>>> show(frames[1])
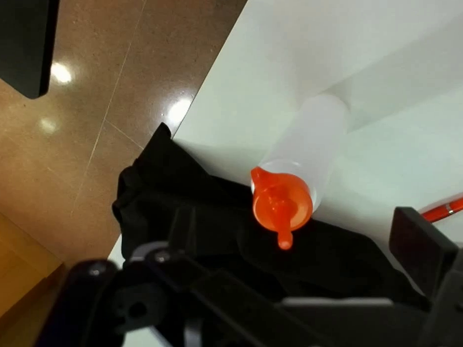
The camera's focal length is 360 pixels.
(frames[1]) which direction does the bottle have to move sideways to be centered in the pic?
left
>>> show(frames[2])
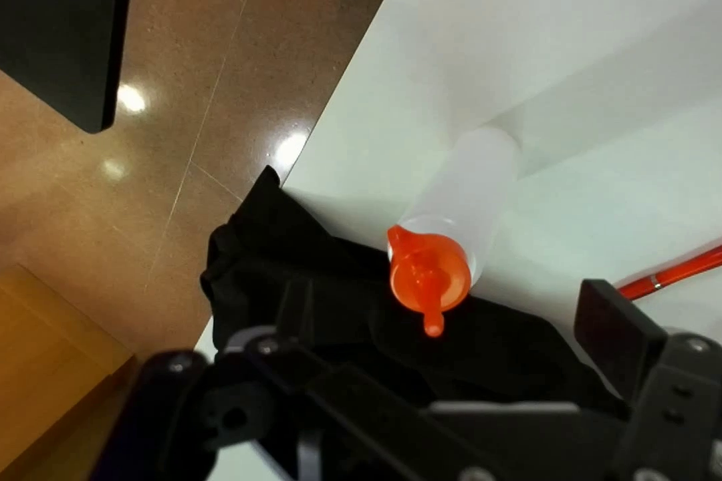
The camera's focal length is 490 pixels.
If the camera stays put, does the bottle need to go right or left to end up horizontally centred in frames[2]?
left
